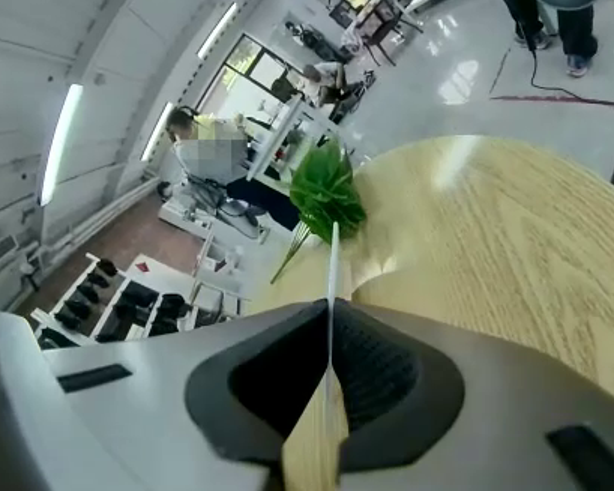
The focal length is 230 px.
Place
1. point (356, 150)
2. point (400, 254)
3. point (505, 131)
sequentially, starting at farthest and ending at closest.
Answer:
1. point (356, 150)
2. point (505, 131)
3. point (400, 254)

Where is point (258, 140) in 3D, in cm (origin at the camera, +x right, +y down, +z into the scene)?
(-36.0, -73.5, 149.4)

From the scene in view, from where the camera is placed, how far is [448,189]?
0.564ft

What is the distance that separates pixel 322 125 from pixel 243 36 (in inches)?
177.00

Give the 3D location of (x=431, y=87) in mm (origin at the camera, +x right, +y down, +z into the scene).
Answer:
(924, -1142, 1254)

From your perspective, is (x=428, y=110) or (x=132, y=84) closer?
(x=428, y=110)

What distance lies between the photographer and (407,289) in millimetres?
181

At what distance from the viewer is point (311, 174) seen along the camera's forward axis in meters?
0.265

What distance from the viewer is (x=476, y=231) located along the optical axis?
0.139 m

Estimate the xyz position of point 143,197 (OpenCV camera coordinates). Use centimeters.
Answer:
(-372.6, -90.7, 455.9)

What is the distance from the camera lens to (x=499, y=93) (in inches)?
29.21

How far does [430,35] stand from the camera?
1.432 metres

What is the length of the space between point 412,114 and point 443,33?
104.3 cm

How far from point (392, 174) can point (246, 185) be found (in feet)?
4.757

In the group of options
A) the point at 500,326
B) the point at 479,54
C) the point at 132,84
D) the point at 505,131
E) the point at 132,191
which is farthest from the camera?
the point at 132,191

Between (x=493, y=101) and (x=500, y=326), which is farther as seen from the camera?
(x=493, y=101)

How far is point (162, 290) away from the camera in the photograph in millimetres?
2531

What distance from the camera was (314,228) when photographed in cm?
29.7

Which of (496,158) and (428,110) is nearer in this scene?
(496,158)

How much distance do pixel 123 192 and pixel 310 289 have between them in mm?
5252

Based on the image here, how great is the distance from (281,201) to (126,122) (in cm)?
343.3

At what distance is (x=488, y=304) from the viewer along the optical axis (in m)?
0.119

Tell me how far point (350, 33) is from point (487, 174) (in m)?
2.709
